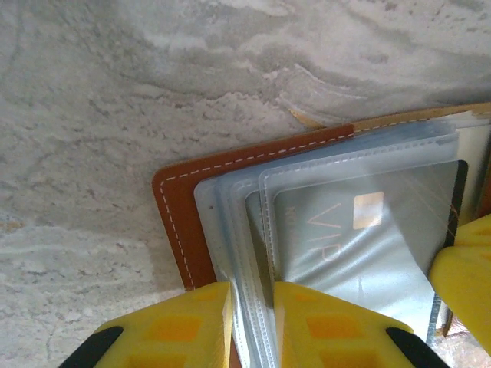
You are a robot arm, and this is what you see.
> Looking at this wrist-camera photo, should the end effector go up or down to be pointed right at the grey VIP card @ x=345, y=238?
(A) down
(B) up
B
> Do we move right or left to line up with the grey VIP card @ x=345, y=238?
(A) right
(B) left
A
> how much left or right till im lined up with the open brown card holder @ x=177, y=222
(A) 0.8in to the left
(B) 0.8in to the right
A
